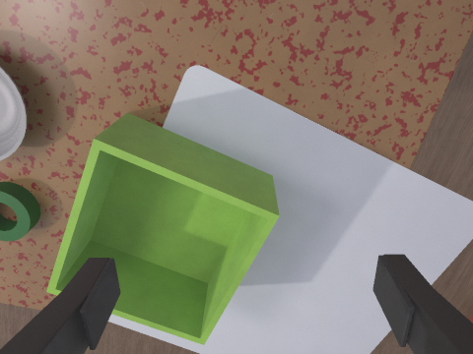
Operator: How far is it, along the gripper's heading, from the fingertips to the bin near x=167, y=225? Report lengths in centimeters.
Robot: Roughly 19.1 cm.
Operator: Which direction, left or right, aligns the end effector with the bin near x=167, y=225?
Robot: For the bin near x=167, y=225, it's left.
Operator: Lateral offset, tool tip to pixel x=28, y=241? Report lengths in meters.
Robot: For pixel x=28, y=241: 0.226 m to the left.
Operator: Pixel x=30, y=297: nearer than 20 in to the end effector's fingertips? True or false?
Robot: True
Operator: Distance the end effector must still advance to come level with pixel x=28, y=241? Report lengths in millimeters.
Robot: Around 196 mm forward.
